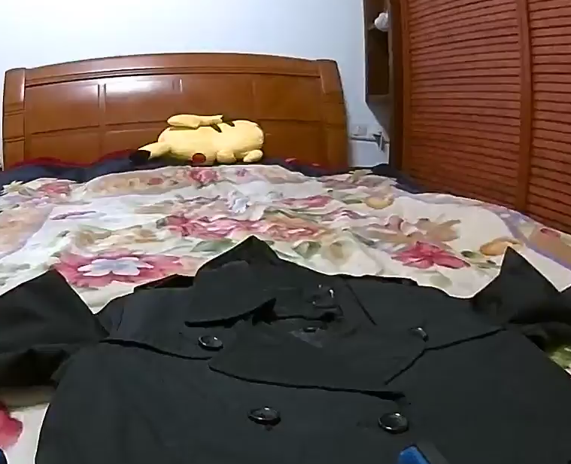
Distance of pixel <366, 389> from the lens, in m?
around 0.319 m
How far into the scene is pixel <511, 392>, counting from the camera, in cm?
around 31.5 cm
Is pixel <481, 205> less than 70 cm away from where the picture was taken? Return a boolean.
false
